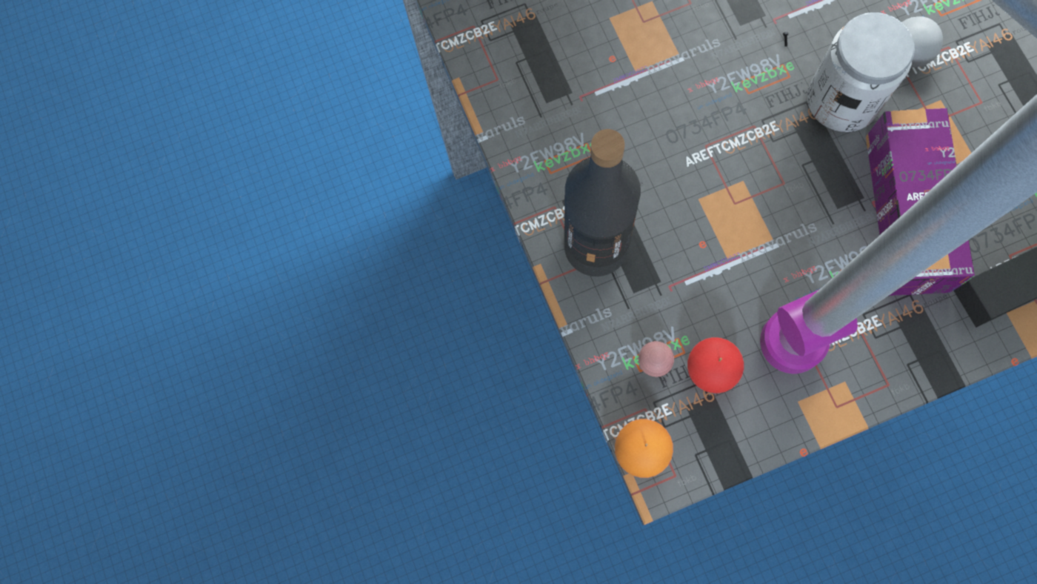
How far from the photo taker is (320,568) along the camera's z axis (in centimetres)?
178.6

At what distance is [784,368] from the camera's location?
109.9cm

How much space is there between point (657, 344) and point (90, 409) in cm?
125.6

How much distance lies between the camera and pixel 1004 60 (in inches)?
47.37

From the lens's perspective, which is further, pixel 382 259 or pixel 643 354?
pixel 382 259

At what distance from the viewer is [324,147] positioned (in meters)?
1.995

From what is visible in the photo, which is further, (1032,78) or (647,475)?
(1032,78)

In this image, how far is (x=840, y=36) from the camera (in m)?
1.073

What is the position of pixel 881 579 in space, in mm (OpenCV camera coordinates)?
(642, 508, 1741)

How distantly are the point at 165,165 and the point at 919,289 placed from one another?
1.489 meters

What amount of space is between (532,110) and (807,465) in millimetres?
944

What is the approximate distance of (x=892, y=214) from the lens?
1.108m

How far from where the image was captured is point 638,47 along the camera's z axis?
48.36 inches

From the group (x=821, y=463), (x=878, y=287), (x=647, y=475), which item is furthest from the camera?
(x=821, y=463)

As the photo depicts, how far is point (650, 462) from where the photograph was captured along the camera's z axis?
1.046 metres

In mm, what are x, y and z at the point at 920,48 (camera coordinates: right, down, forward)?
(471, -285, 1156)

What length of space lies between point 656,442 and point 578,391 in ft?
2.626

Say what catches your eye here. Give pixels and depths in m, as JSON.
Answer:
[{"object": "bottle", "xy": [601, 207], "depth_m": 0.954}]
